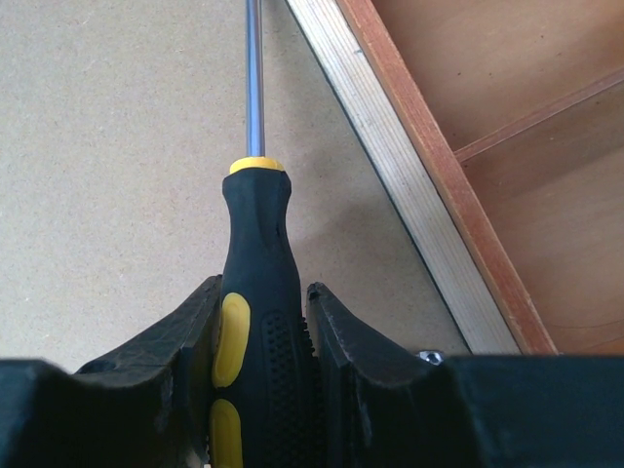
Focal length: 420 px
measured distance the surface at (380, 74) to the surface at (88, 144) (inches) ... 5
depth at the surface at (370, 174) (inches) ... 6
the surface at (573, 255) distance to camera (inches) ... 6
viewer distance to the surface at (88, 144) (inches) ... 7
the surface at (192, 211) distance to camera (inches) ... 7
